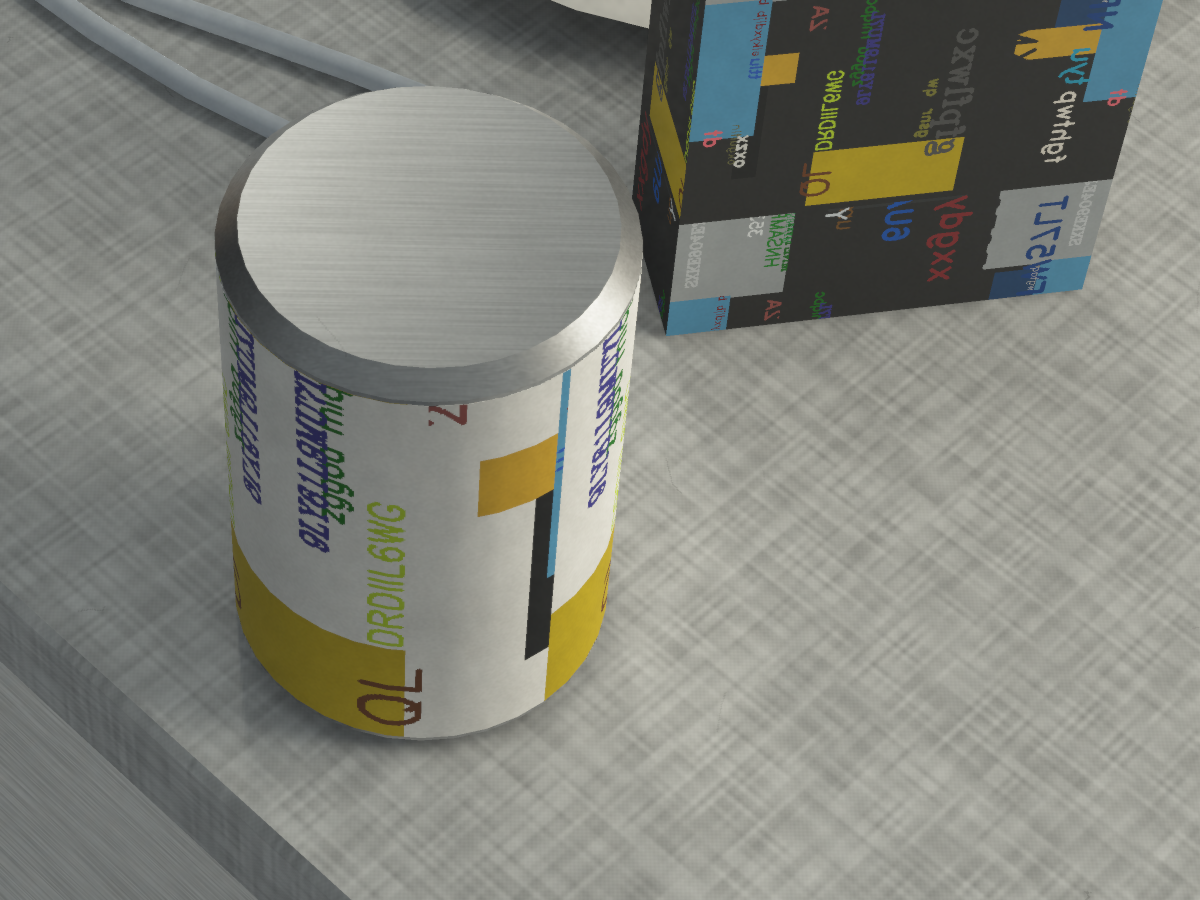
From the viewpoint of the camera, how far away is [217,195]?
66.3 centimetres

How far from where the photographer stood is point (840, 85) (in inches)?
23.36

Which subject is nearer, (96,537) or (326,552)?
(326,552)

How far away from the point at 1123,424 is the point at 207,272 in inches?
7.89

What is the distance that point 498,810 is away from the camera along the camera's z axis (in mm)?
568

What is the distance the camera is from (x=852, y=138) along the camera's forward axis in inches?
23.87

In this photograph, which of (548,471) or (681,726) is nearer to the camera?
(548,471)

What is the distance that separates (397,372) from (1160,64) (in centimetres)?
28.4

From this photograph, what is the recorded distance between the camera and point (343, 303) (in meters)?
0.50

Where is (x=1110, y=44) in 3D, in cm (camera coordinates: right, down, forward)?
(10.3, -8.2, 60.0)

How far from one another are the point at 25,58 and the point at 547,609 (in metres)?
0.22

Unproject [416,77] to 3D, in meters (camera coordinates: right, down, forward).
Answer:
(-0.042, -0.086, 0.690)

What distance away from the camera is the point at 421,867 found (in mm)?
559

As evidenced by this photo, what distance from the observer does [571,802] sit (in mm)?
570

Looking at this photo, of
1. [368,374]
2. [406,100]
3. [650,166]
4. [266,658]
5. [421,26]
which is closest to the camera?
[368,374]

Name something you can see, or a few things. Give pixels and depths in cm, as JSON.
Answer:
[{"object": "can", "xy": [425, 404], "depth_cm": 49.3}]

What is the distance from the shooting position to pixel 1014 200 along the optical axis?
24.86 inches

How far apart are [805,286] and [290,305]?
17.2cm
